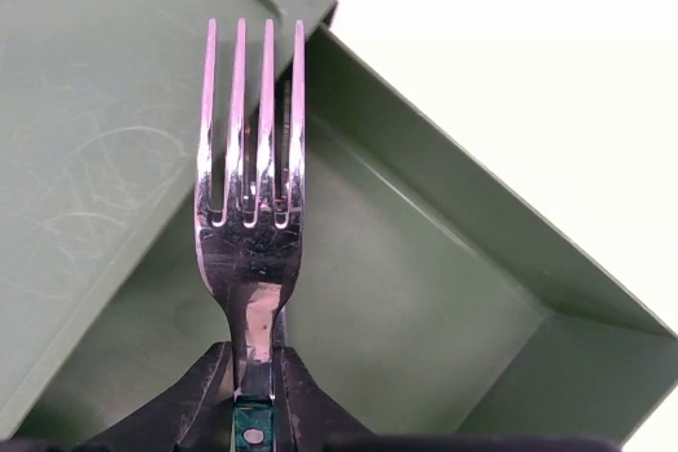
- Euclidean distance to the silver fork at (248, 250) from fingertips: 4 cm.
